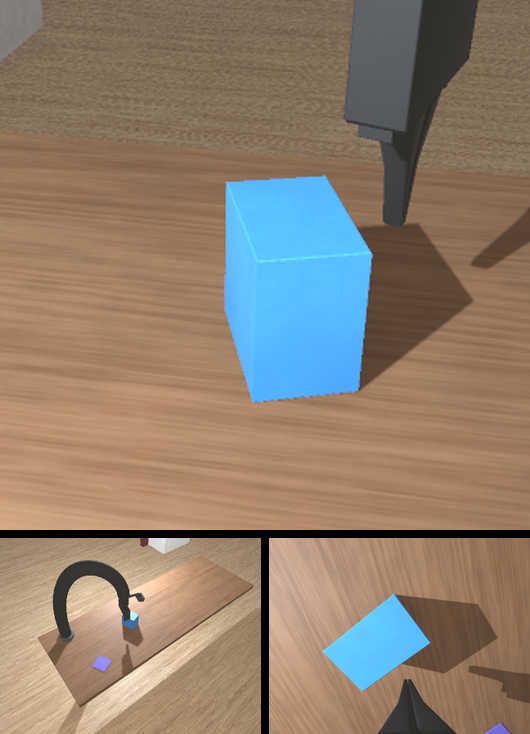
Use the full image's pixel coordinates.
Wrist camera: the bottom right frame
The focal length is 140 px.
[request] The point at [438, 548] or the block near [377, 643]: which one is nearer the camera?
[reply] the block near [377, 643]
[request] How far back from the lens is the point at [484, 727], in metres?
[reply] roughly 0.271 metres
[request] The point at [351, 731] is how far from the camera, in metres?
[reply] roughly 0.264 metres
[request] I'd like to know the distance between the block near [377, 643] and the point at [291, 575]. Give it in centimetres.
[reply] roughly 16.4 centimetres
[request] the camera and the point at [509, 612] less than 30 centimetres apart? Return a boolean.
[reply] true
